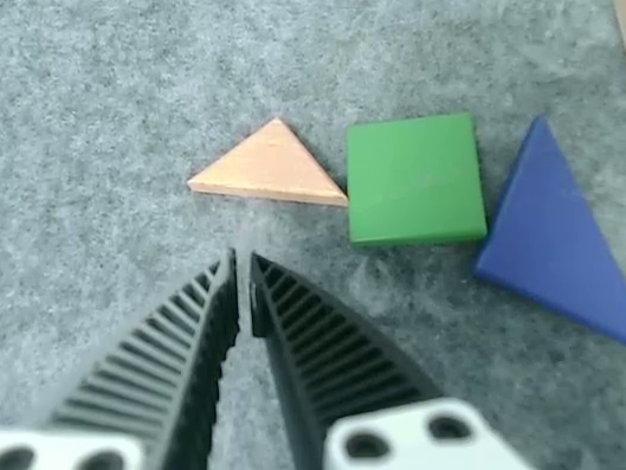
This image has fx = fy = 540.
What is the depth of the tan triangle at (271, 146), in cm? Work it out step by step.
Real span ~ 2.7 cm
Edge pixels: (266, 198), (275, 117)
Span in pixels = sqrt((275 - 266)**2 + (198 - 117)**2) = 81 px
Depth = focal length * real span / span in pixels = 540 * 2.7 / 81 = 18.0 cm
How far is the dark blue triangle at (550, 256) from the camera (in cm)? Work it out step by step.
Real span ~ 3.2 cm
Edge pixels: (495, 285), (600, 232)
Span in pixels = sqrt((600 - 495)**2 + (285 - 232)**2) = 118 px
Depth = focal length * real span / span in pixels = 540 * 3.2 / 118 = 14.6 cm
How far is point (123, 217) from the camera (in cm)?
17.7
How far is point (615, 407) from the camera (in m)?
0.15
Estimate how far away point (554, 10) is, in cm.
17.3
